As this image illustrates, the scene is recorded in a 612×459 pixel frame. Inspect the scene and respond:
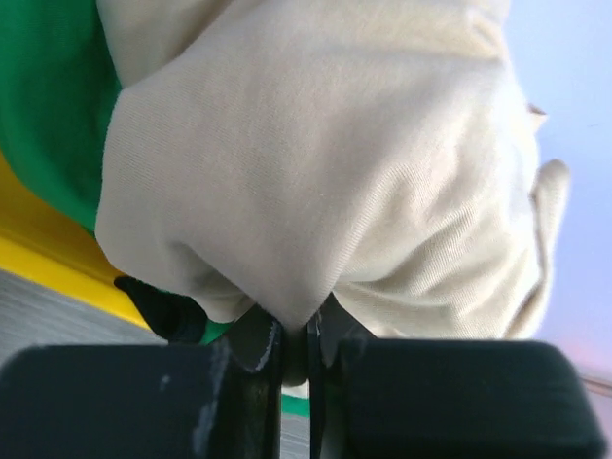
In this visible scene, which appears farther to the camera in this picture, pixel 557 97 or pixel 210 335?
pixel 557 97

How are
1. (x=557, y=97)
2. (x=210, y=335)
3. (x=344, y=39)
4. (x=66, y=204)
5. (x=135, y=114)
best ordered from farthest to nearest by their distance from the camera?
(x=557, y=97)
(x=210, y=335)
(x=66, y=204)
(x=344, y=39)
(x=135, y=114)

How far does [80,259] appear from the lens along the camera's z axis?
0.601ft

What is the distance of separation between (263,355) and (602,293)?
22.28 inches

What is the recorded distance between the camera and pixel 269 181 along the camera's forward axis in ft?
0.34

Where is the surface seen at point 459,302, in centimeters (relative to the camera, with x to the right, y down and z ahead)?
(6.2, 3.0, 15.3)

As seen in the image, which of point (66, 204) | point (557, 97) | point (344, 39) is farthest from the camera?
point (557, 97)

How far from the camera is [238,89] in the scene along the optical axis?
0.10m

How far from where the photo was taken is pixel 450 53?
14.2 cm

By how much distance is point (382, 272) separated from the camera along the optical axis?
0.435 ft

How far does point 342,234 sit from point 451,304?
7.6 centimetres

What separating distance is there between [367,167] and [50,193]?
0.14 m

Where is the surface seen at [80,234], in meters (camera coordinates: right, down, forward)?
(-0.113, 0.003, 0.190)

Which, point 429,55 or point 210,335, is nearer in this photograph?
point 429,55

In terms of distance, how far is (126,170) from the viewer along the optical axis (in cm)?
9.9

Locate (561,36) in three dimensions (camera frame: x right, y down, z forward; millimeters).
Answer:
(155, -117, 229)

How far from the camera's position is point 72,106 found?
15.8cm

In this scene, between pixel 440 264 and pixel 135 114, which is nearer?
pixel 135 114

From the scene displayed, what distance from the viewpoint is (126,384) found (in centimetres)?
3.2

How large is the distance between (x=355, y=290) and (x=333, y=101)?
0.07 metres

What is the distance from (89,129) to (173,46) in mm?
60

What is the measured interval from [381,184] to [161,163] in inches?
2.40

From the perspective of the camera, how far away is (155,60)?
13.9 cm
